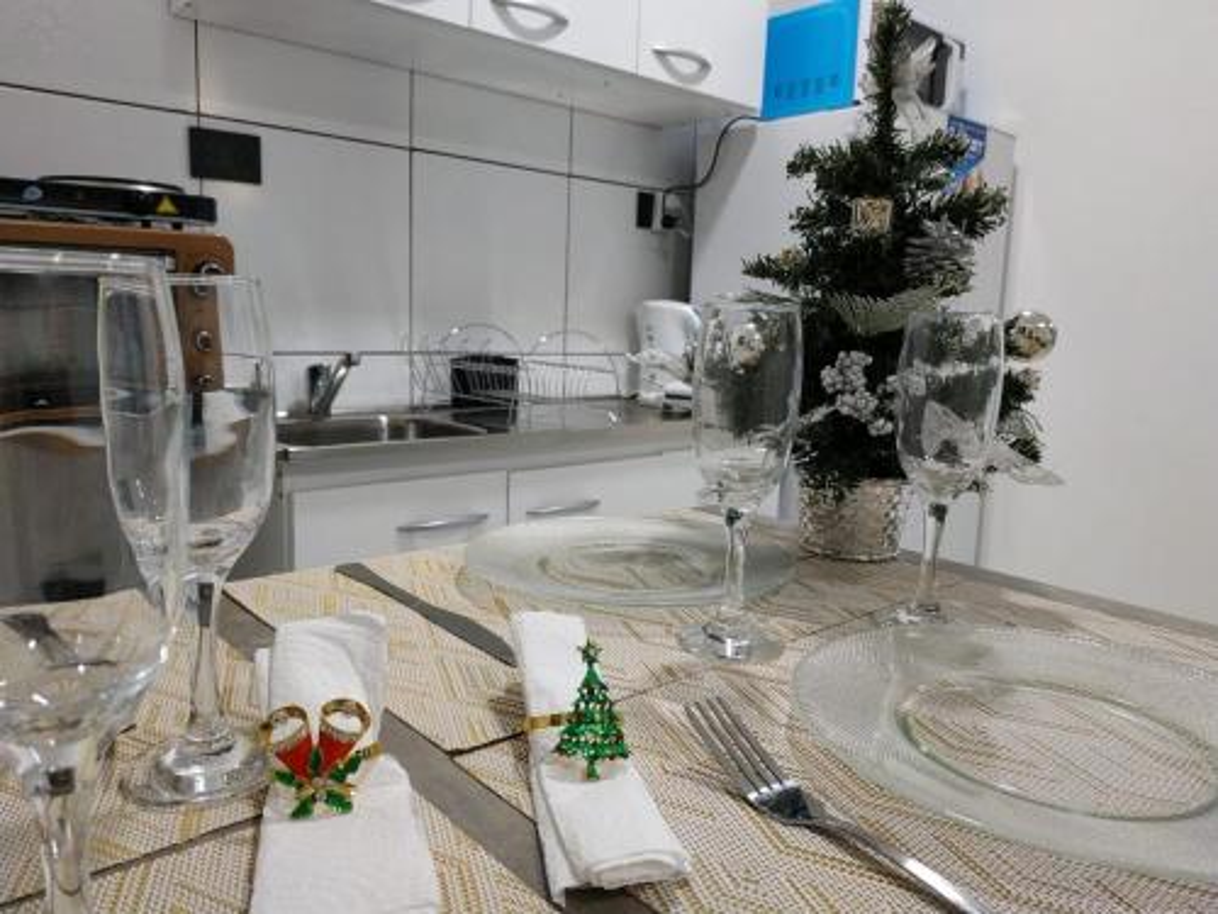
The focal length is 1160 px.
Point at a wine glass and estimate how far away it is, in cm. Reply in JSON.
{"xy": [218, 530], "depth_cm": 47.6}
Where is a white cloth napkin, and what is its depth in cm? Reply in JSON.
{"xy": [573, 803], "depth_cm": 44.2}
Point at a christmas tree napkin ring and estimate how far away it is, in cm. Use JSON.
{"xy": [593, 720], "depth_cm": 47.6}
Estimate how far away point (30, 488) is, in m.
0.353
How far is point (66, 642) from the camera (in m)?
0.361
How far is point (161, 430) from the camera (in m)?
0.366
